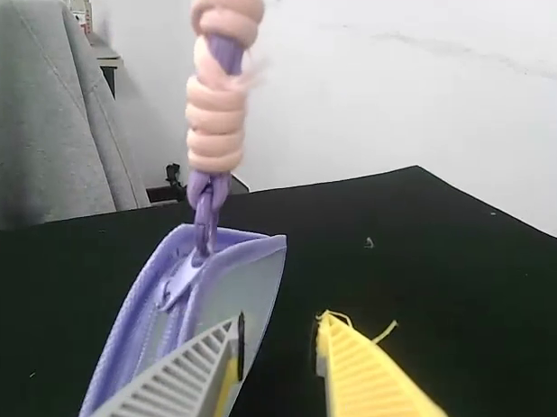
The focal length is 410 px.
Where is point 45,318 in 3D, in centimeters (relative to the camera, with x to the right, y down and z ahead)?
(-19.5, 9.2, 33.9)

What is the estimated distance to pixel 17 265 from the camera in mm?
382

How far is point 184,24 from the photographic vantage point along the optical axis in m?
1.587

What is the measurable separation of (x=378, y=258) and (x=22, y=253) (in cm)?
36.2

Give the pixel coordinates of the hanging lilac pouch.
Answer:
(243, 277)

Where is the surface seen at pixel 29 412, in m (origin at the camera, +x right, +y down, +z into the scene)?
(-0.169, 0.139, 0.274)

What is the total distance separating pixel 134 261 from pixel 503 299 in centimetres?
38.1

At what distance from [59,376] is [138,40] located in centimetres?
159.2

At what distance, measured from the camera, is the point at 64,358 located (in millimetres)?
311

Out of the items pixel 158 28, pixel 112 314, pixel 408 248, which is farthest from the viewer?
pixel 158 28

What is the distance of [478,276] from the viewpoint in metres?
0.463

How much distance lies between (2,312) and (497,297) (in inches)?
18.50

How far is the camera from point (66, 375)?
0.986 feet

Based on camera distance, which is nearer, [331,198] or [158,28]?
[331,198]

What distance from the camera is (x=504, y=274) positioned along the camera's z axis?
0.473 metres

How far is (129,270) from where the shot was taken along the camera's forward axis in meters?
0.396

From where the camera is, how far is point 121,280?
1.258 feet

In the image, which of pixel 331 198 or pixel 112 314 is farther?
pixel 331 198
